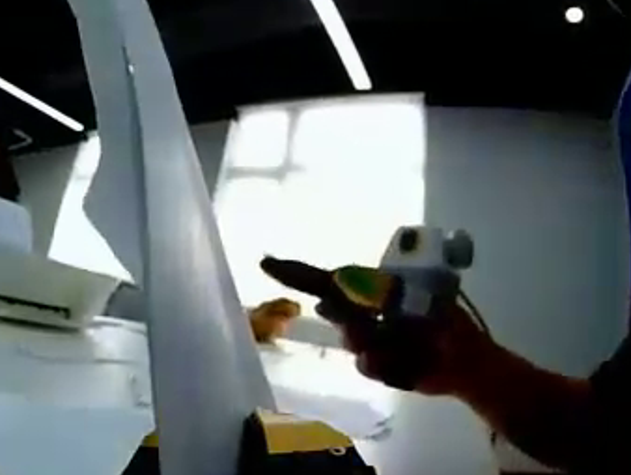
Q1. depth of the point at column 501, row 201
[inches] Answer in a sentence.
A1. The distance from the camera to the point at column 501, row 201 is 99.2 inches.

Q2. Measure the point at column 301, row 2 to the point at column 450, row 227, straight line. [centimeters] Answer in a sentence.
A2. In the real scene, the point at column 301, row 2 and the point at column 450, row 227 are separated by 186.9 centimeters, point to point.

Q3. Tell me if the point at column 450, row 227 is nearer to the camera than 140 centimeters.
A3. no

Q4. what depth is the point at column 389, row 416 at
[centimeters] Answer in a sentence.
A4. Measured from the camera, the point at column 389, row 416 is 57.4 centimeters away.

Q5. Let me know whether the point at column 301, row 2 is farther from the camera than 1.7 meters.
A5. yes

